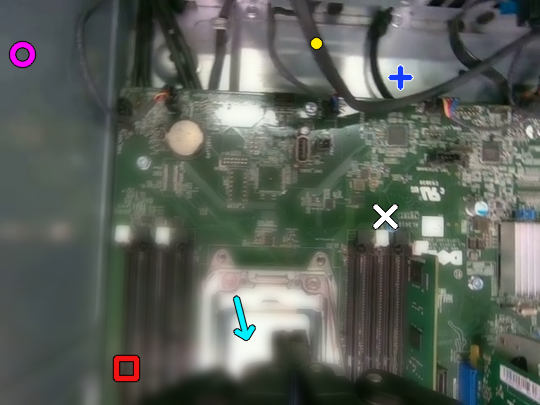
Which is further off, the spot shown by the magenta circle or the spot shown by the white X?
spot shown by the white X
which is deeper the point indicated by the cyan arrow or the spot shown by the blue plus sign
spot shown by the blue plus sign
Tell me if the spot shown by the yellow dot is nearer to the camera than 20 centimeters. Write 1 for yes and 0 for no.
1
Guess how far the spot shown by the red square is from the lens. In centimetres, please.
18.4
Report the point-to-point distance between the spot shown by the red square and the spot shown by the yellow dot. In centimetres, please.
19.2
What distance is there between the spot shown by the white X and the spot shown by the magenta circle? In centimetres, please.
18.4
